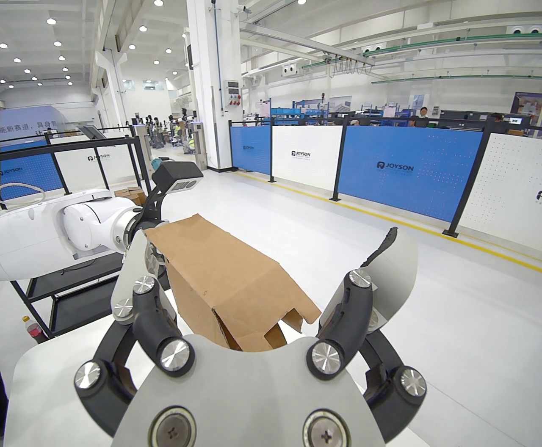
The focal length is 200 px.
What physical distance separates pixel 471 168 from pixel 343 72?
191.13 inches

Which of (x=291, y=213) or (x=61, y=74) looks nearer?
(x=291, y=213)

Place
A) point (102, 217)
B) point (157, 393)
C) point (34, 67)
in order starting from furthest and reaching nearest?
point (34, 67)
point (102, 217)
point (157, 393)

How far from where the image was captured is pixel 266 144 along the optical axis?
3.835m

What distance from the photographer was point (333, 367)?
5.4 cm

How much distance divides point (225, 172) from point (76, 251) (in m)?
4.502

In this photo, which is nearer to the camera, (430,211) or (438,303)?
(438,303)

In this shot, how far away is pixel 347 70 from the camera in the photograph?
203.60 inches

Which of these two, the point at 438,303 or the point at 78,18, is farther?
the point at 78,18

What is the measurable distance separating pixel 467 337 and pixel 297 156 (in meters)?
2.973

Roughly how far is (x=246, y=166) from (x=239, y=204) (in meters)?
1.750

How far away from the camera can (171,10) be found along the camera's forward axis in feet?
13.561

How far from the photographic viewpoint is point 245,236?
2.164 metres

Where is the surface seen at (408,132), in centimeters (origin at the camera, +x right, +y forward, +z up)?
(171.6, 216.9, 96.4)

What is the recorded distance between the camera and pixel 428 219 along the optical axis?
2.363m

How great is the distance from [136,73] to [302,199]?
5.772 meters

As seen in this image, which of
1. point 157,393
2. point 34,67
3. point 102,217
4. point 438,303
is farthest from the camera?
point 34,67

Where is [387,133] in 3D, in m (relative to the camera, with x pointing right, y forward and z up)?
(1.564, 2.336, 1.009)

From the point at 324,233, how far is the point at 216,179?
8.859 ft

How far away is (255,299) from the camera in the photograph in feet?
0.599

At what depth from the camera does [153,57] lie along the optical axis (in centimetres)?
546.1

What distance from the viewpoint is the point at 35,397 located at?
1.182 ft

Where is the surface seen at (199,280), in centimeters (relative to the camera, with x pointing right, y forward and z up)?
(-5.4, 19.7, -5.9)
